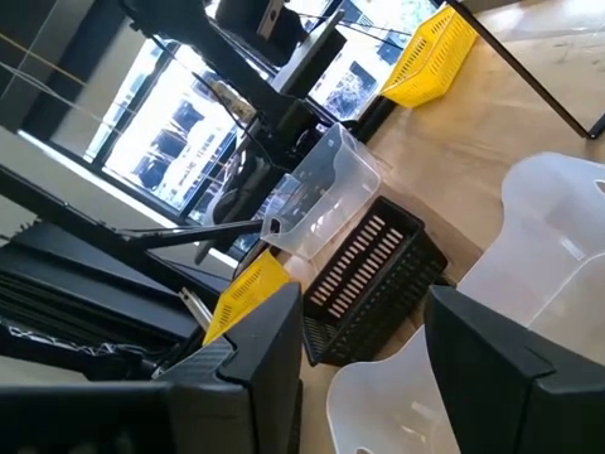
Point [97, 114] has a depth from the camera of 327 cm.
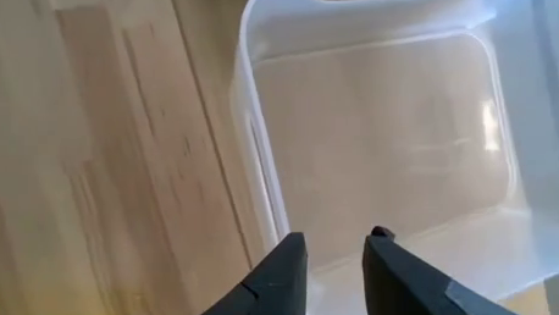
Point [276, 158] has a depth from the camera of 22 cm.
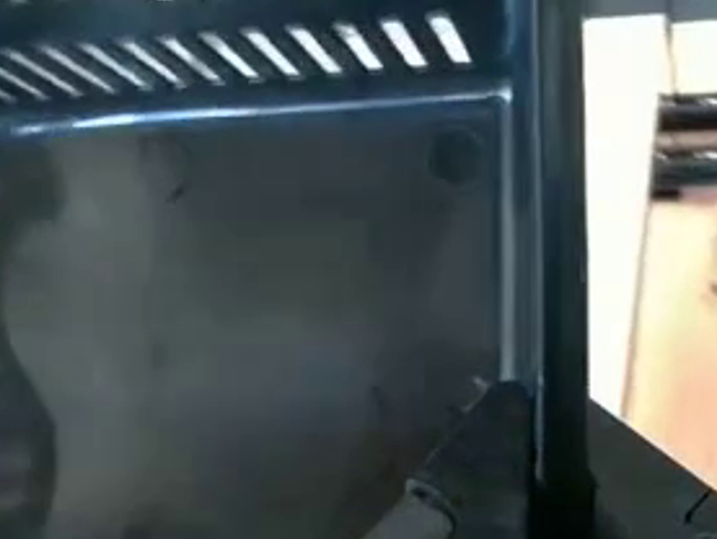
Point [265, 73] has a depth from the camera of 19 cm.
